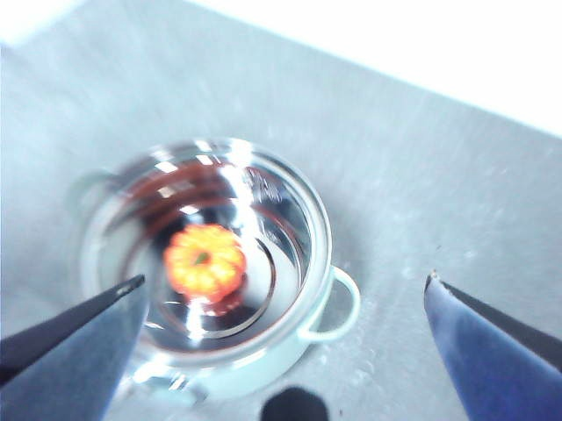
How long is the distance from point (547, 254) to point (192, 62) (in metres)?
0.61

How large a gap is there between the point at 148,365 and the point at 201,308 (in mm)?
112

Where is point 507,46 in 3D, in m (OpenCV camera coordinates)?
(0.317, -0.234, 0.572)

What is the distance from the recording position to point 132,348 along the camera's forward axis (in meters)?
0.11

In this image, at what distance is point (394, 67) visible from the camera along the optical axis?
68.9cm

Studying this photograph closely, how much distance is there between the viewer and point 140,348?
0.31 metres

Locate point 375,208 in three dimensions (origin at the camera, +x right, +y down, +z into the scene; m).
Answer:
(0.120, -0.001, 0.543)

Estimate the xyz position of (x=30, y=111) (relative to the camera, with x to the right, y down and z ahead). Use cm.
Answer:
(-39.2, -14.8, 60.4)

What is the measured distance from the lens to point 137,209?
409 millimetres

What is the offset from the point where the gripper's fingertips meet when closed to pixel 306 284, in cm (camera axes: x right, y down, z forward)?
(1.6, 4.1, 21.6)

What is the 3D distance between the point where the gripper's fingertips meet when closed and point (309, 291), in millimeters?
212

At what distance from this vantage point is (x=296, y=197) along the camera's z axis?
390 millimetres

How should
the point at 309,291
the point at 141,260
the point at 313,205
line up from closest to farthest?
1. the point at 309,291
2. the point at 313,205
3. the point at 141,260

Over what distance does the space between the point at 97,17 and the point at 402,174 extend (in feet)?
2.02

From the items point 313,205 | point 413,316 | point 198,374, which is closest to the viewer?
point 198,374

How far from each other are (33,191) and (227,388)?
38.9cm

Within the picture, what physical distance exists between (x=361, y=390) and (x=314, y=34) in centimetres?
59.0

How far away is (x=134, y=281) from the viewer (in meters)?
0.12

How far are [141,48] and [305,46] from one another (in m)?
0.28

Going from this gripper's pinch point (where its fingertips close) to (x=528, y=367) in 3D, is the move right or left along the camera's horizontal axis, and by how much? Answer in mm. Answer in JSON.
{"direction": "right", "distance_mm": 51}

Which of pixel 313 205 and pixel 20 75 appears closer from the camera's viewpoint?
pixel 313 205

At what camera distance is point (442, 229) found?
528 millimetres

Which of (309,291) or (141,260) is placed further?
(141,260)

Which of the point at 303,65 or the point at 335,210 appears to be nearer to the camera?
the point at 335,210

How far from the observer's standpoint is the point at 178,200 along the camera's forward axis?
1.418 ft

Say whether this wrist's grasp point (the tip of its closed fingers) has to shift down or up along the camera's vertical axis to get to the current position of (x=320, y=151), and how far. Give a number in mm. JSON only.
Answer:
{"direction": "up", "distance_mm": 113}

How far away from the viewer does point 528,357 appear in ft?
0.27
